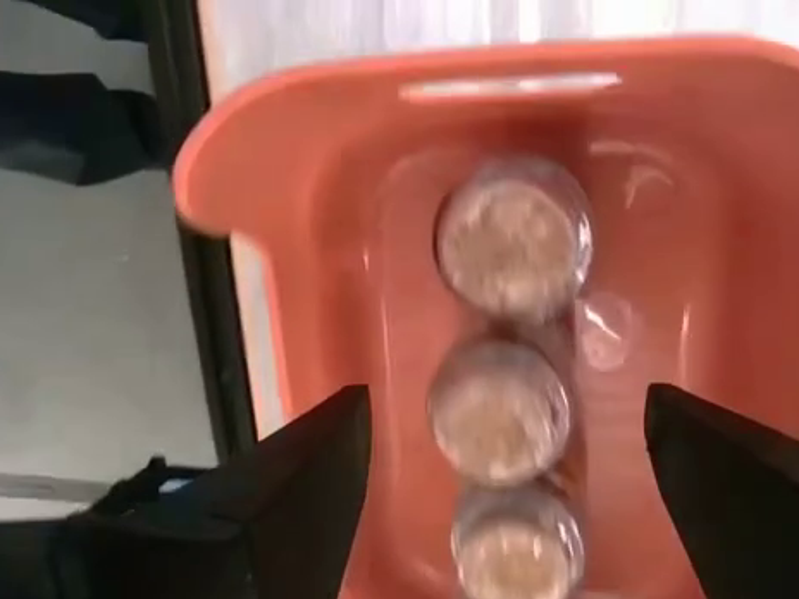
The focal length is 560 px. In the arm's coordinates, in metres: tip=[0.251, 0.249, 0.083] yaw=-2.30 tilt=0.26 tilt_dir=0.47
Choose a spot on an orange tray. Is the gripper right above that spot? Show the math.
Orange tray: pixel (761, 207)
Going straight down, the gripper lands at: (533, 349)
Offset right in the picture: about 0.059 m
Offset up in the picture: about 0.035 m
Picture right, in the arm's axes = (cos(yaw), sin(yaw)) = (cos(-2.30), sin(-2.30)) = (-0.666, -0.746)
Picture up, in the arm's axes = (-sin(yaw), cos(yaw)) = (0.746, -0.666)
Move = offset right * picture right + offset up * picture up = 0.059 * (-0.666, -0.746) + 0.035 * (0.746, -0.666) = (-0.013, -0.067) m
New position = tip + move = (0.251, 0.249) + (-0.013, -0.067) = (0.238, 0.182) m
Distance to move = sqrt((-0.013)^2 + (-0.067)^2) = 0.068 m
Lined up (within 0.02 m)? 0.068 >= 0.02, so no
